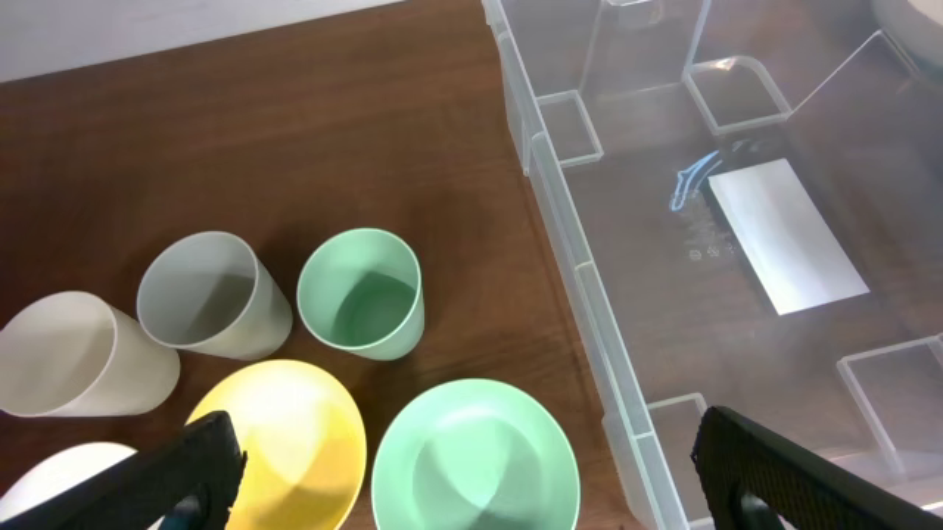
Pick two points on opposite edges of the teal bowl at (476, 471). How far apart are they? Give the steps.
Actual span ≈ 11.7 cm
Opposite edges: (377, 454), (572, 454)
Apparent span = 572 - 377 = 195 px
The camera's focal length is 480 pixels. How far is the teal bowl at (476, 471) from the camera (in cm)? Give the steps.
Distance = focal length * actual span / apparent span = 480 * 11.7 / 195 = 28.8 cm
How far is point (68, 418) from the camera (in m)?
0.35
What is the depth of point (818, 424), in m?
0.32
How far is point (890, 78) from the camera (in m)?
0.33
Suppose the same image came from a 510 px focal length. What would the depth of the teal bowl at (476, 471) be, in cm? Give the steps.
Distance = focal length * actual span / apparent span = 510 * 11.7 / 195 = 30.6 cm
